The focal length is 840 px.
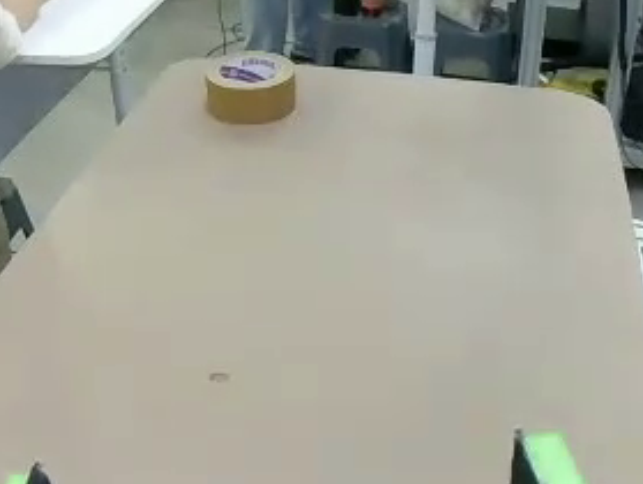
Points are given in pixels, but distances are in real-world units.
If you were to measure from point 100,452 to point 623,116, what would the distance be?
2431 mm

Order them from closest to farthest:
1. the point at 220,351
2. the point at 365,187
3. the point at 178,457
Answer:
the point at 178,457, the point at 220,351, the point at 365,187

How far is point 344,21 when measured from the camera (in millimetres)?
2547

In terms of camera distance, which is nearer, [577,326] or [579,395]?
[579,395]

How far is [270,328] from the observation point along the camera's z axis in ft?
2.305

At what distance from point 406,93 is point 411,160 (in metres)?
0.167

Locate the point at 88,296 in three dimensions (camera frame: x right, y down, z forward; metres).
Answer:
(-0.209, 0.050, 0.733)

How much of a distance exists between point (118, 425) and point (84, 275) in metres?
0.191

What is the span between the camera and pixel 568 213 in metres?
0.850

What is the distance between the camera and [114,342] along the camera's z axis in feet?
2.240

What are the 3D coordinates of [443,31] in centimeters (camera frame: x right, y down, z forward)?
(42.9, -71.5, 278.3)

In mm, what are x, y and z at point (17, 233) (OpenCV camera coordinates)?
(-701, -18, 1841)

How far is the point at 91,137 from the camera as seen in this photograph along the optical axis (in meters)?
2.819

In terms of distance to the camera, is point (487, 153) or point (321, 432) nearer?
point (321, 432)

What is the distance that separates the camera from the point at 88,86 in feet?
10.267

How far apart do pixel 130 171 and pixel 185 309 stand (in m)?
0.244

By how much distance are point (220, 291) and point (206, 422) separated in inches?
6.12

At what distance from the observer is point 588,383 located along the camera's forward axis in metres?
0.656

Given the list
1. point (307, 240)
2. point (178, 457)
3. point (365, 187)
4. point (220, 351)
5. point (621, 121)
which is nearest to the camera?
point (178, 457)

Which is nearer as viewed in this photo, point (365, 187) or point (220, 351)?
point (220, 351)

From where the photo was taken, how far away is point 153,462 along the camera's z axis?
584 millimetres

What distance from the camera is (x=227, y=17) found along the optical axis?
12.096 feet

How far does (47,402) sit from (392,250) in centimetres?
35.2
